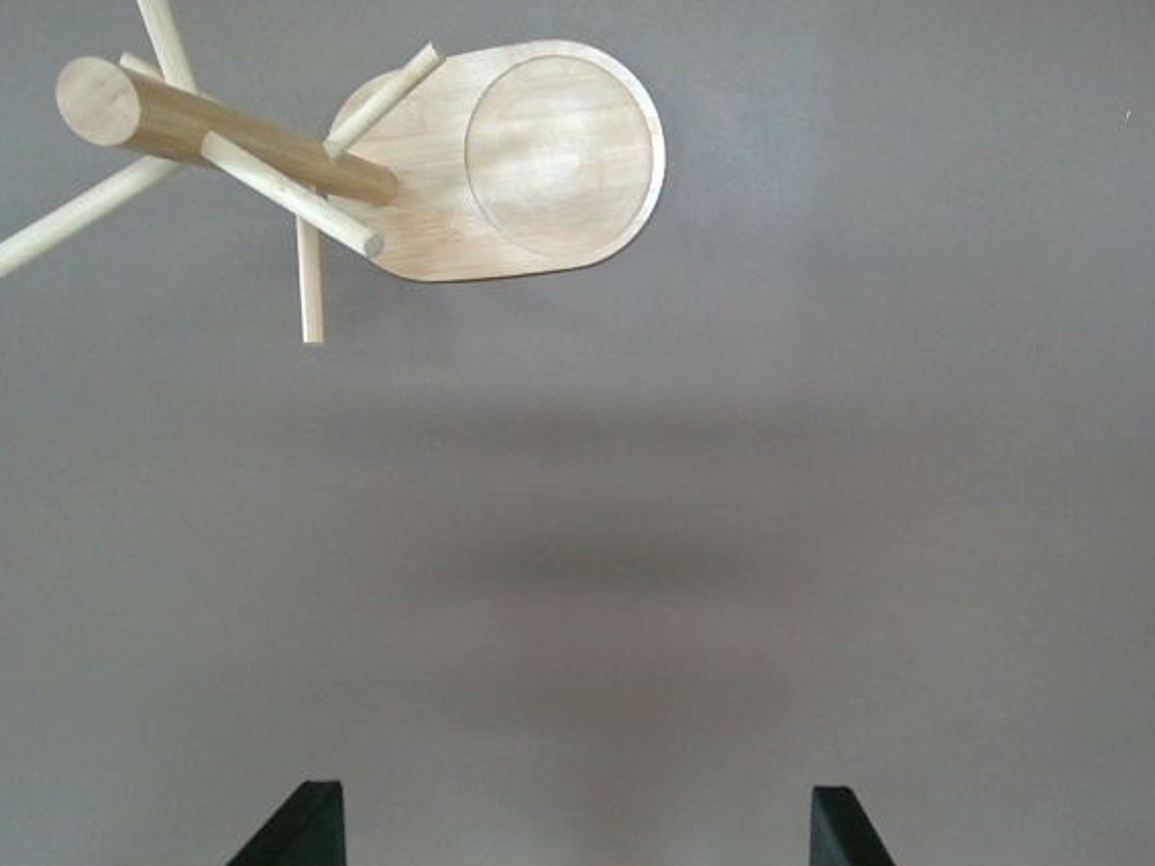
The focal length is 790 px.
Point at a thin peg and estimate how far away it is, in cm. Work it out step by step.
Position in the image: (221, 151)
Edge pixels: (202, 141), (379, 249)
Apparent size = sqrt((379 - 202)^2 + (249 - 141)^2) = 207 px
Real size ≈ 7.5 cm
Depth = focal length * real size / apparent size = 790 * 7.5 / 207 = 28.6 cm
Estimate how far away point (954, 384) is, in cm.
55.4
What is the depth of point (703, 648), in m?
0.62
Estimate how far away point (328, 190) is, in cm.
42.6
